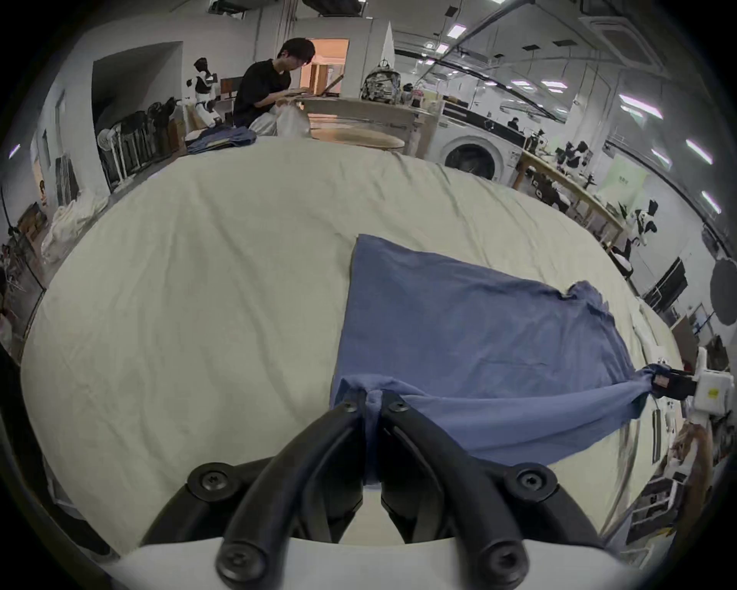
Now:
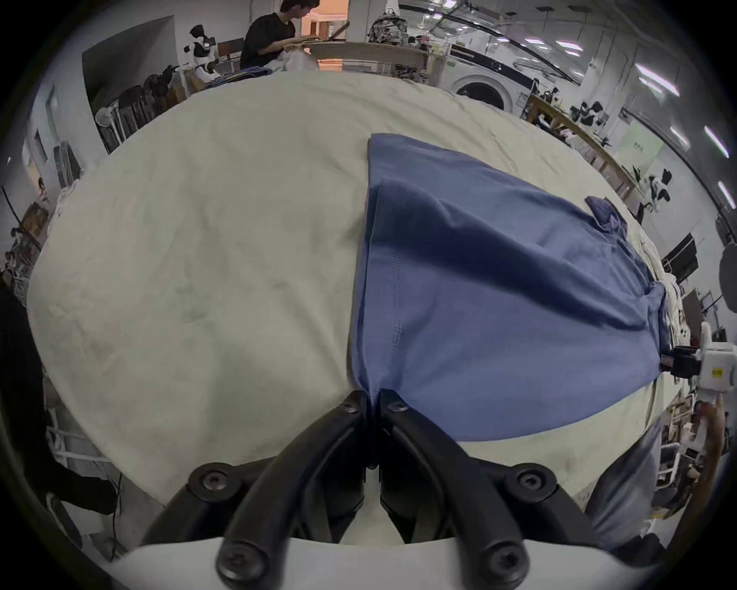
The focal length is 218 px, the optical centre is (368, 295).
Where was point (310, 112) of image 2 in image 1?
[270, 272]
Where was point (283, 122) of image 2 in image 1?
[238, 296]
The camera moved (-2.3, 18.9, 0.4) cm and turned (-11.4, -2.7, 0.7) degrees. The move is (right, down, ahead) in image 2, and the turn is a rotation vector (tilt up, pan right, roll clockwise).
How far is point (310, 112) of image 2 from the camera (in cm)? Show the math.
Same point in image 1: (270, 272)
Lens distortion: too large to triangulate
Estimated depth ≈ 23.6 cm
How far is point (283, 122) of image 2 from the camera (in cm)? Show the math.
Same point in image 1: (238, 296)
Lens distortion: too large to triangulate
Estimated depth ≈ 21.6 cm
